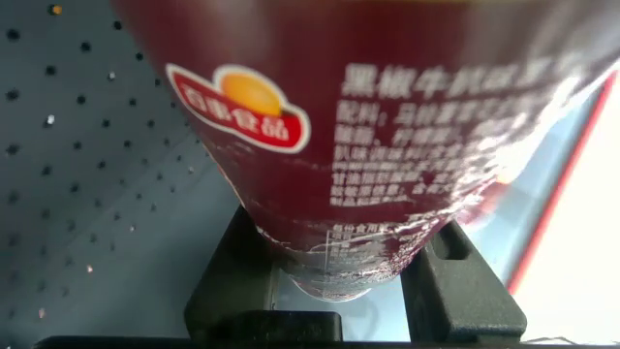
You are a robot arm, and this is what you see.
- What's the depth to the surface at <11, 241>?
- Around 21.7 cm.
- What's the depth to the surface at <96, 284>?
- Around 28.6 cm.
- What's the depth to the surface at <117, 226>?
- Around 28.1 cm.
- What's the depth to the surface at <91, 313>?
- Around 27.5 cm.
